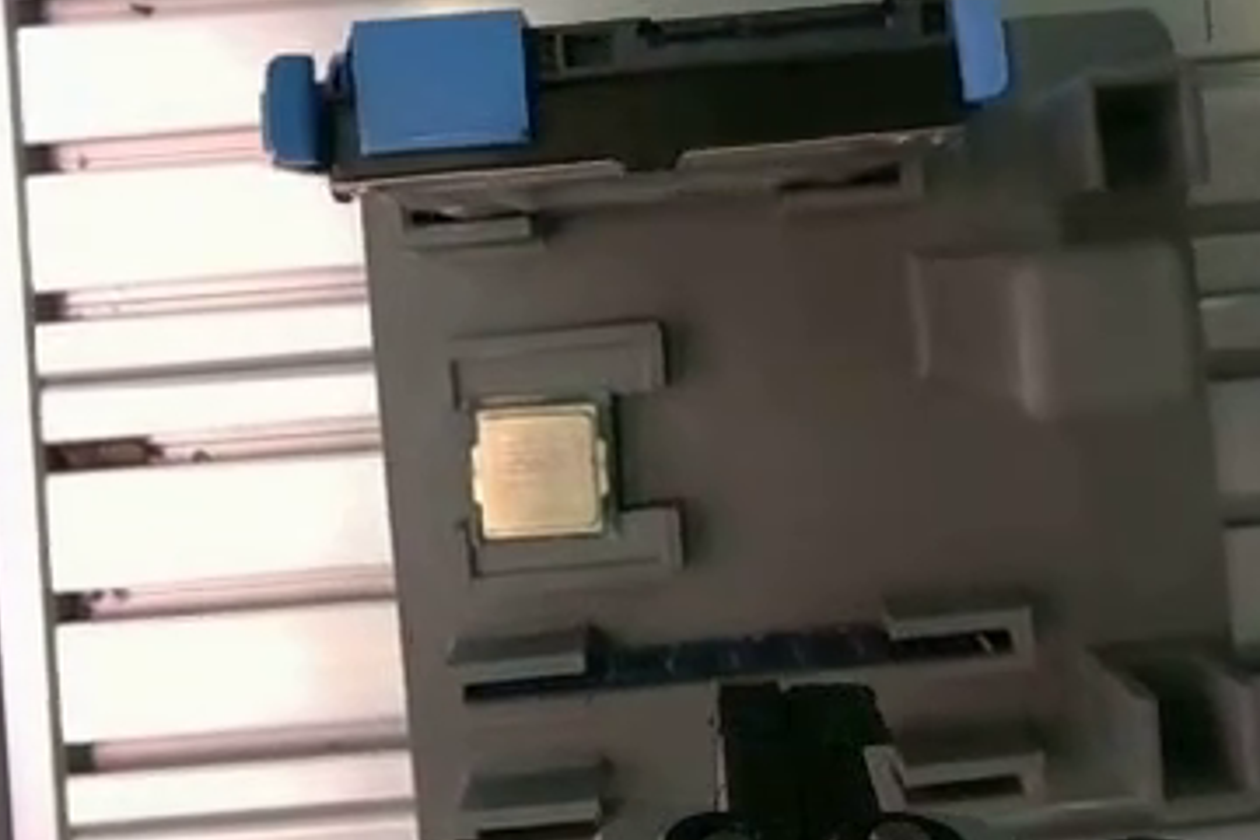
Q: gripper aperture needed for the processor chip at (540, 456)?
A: about 3.3 centimeters
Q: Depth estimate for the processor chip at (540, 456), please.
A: about 35.0 centimeters
